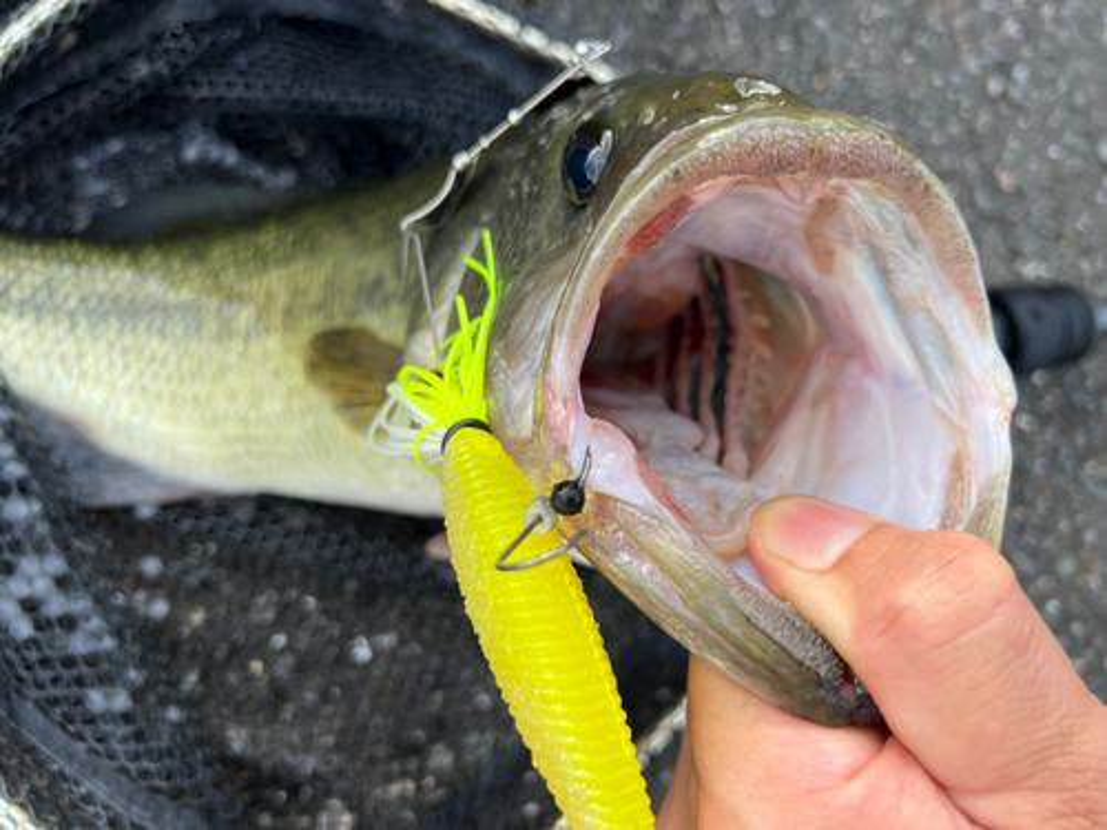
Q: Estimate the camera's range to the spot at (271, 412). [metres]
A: about 0.250 m
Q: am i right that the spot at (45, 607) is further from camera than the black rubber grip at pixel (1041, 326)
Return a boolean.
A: false
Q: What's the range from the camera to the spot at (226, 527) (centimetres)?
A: about 26.5 cm
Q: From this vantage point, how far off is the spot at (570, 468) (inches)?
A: about 6.1 in
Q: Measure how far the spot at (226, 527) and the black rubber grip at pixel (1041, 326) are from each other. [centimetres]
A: about 20.9 cm
